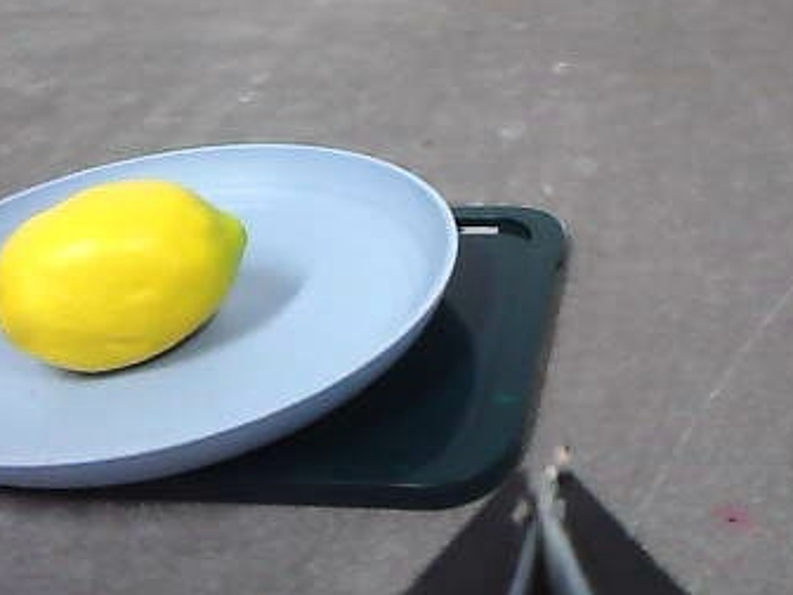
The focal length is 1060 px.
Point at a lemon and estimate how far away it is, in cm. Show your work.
Pixel: (112, 272)
Edges: (78, 195), (158, 355)
Size in pixels = sqrt((158 - 78)^2 + (355 - 195)^2) = 179 px
Physical size ≈ 5.6 cm
Depth = focal length * physical size / size in pixels = 1060 * 5.6 / 179 = 33.2 cm
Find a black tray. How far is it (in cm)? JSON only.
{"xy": [454, 414], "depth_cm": 32.6}
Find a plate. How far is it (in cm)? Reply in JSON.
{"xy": [336, 298], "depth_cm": 38.0}
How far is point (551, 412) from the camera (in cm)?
33.4
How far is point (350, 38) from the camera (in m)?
0.632
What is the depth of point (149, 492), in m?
0.313
